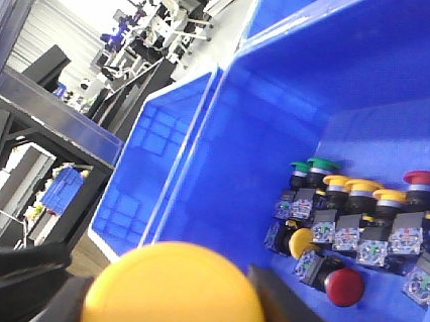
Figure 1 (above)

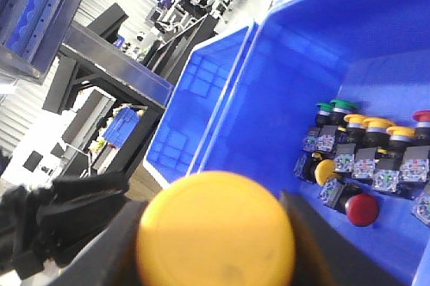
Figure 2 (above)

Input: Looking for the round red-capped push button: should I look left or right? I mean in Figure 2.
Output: Right.
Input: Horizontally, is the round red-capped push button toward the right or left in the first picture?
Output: Right.
